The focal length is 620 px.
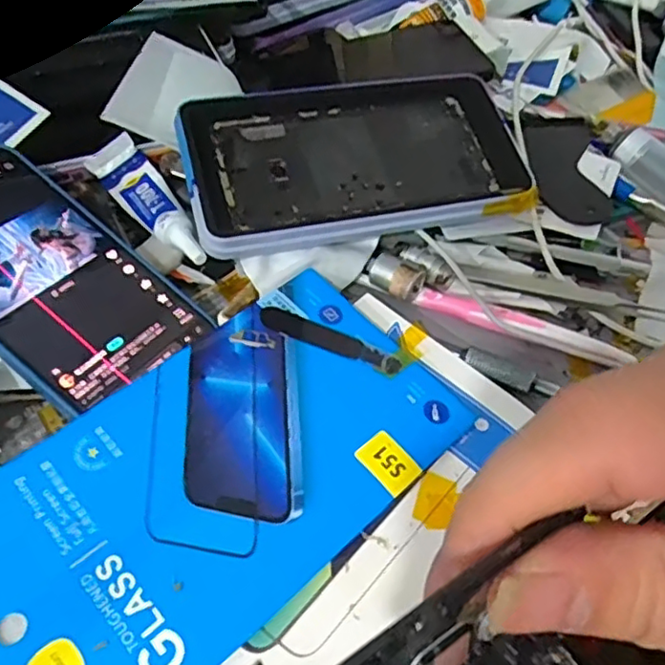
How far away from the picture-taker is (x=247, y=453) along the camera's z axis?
264mm

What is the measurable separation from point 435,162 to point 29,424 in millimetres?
254

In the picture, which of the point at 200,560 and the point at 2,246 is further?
the point at 2,246

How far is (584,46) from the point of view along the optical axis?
0.471 m

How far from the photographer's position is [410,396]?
0.940 ft

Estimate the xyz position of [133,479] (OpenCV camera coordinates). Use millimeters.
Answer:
(-80, 59, 252)

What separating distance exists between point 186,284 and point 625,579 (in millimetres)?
272

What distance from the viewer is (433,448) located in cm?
27.4

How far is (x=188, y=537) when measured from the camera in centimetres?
23.9

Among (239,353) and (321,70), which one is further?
(321,70)

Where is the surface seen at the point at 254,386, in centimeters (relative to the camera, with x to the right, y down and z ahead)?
(-3.5, 2.4, 28.2)

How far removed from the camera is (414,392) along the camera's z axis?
28.9cm

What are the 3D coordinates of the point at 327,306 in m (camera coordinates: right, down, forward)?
(-0.003, -0.013, 0.311)

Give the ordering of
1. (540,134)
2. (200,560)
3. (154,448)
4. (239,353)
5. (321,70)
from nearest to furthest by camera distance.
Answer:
1. (200,560)
2. (154,448)
3. (239,353)
4. (540,134)
5. (321,70)

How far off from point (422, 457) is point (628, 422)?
168mm

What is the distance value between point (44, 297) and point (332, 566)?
0.180 m

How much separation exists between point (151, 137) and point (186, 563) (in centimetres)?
24.0

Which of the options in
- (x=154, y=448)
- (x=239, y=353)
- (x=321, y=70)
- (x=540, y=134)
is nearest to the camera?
(x=154, y=448)

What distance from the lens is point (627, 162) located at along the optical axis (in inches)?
15.60

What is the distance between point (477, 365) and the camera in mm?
309

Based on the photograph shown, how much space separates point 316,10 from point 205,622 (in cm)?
43.5

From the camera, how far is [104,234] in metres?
0.320
